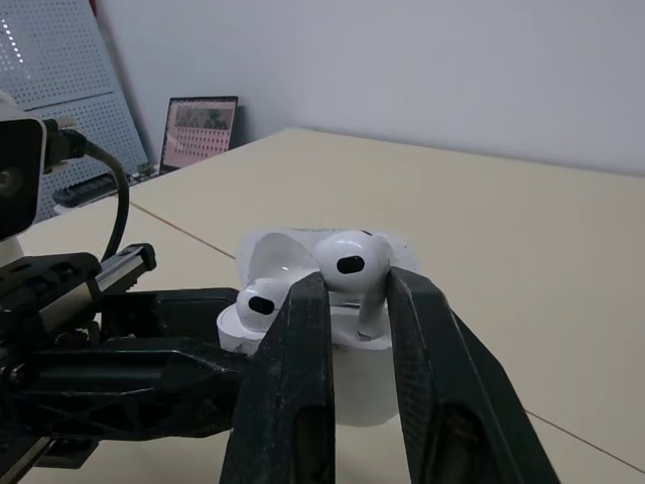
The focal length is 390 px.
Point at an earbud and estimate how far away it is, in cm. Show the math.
Pixel: (260, 299)
Opposite edges: (246, 328), (270, 278)
Apparent size = √((270 − 246)² + (328 − 278)²) = 55 px
True size ≈ 1.5 cm
Distance from the camera = focal length × true size / apparent size = 390 × 1.5 / 55 = 10.6 cm
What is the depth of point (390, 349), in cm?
10.0
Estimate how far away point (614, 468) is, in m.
0.202
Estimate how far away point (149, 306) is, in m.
0.140
